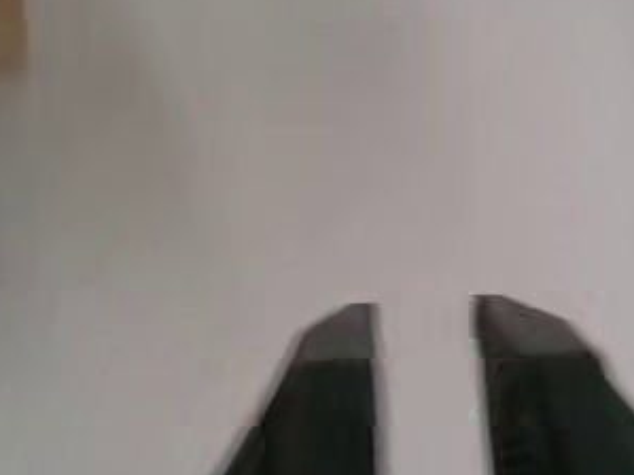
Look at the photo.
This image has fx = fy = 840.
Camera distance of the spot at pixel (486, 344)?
0.082m
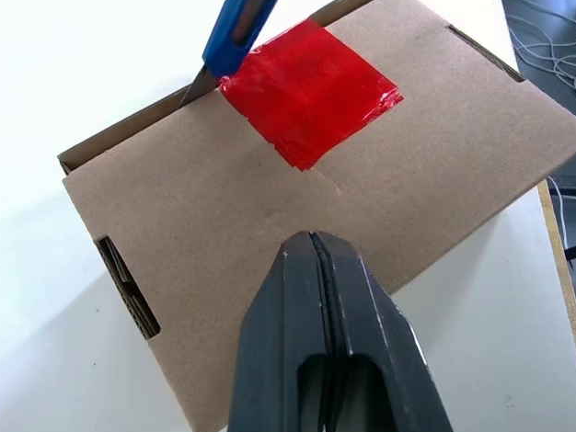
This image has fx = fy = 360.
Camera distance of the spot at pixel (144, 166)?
0.124m
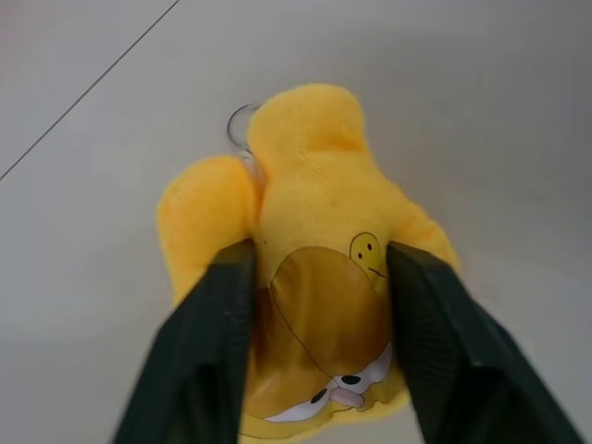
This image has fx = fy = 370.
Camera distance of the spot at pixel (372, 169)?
0.103m
